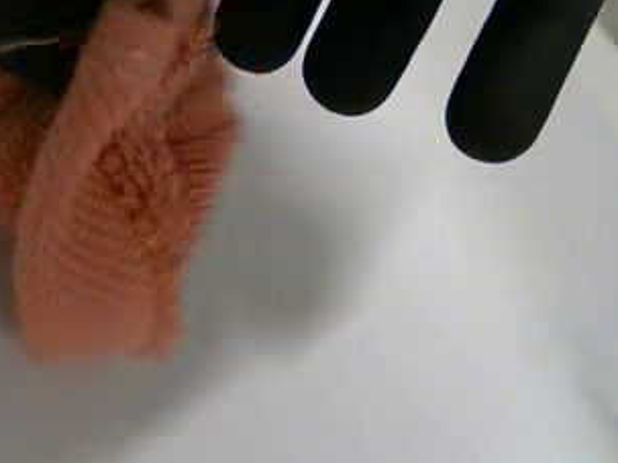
Judging by eye, the surface at x=207, y=264 is 15.4 cm from the camera.
The surface at x=596, y=437 lies at roughly 22.4 cm from the camera.
Seen from the camera, the surface at x=370, y=276 lies at a depth of 19.0 cm.
The surface at x=137, y=343 has a depth from the camera of 12.6 cm.
Depth comparison of the surface at x=359, y=121 and the surface at x=339, y=317: the farther is the surface at x=359, y=121.
From where the picture was taken, the surface at x=204, y=321 is about 14.6 cm away.
